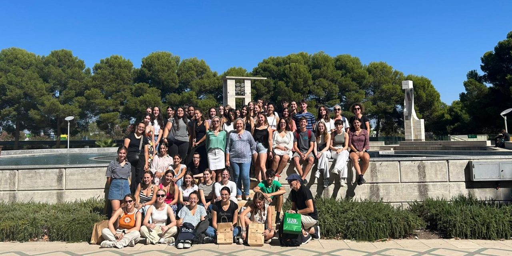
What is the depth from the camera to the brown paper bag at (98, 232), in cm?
515.6
